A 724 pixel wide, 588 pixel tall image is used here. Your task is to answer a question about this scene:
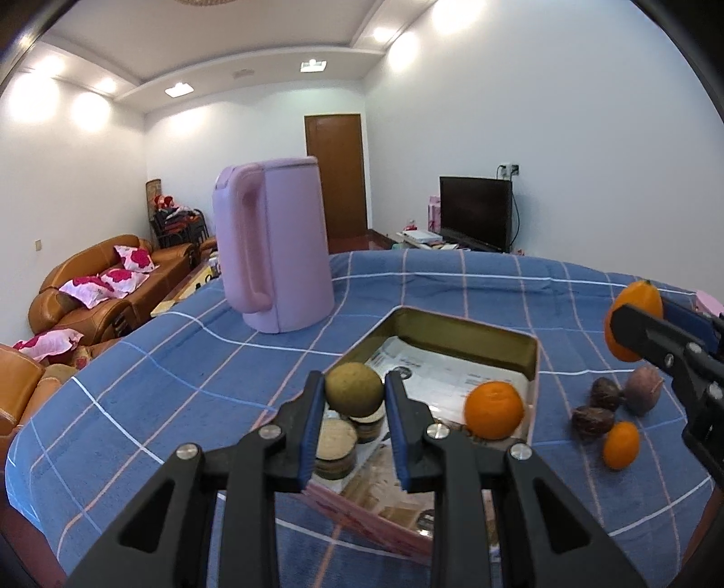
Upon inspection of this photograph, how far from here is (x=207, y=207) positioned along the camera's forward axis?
140.50 inches

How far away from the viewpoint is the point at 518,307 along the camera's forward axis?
0.338 meters

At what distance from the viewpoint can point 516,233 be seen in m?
1.486

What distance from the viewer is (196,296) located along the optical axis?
0.397 m

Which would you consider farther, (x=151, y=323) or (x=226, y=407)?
(x=151, y=323)

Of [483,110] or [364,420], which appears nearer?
[364,420]

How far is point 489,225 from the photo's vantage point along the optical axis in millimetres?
1538

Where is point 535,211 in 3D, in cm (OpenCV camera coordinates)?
(106.0, -57.2, 129.2)

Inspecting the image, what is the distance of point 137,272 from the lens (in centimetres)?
194.6

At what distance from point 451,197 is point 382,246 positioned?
1.905 metres

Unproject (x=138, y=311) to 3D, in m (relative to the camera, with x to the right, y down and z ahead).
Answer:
(-1.603, 0.019, 1.599)

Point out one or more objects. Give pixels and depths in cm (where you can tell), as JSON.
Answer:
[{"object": "open pink tin", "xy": [534, 362]}, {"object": "table", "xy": [181, 362], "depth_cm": 27.3}, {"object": "lilac kettle", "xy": [276, 244], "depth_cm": 30.2}, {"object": "round green-brown fruit", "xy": [354, 389], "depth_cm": 10.7}]

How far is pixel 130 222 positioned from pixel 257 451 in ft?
13.925

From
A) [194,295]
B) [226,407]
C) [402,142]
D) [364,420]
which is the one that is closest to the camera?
[364,420]

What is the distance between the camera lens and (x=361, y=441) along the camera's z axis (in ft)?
0.609

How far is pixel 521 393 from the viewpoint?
209 millimetres

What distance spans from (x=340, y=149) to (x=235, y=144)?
1607mm

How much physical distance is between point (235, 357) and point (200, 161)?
433.1cm
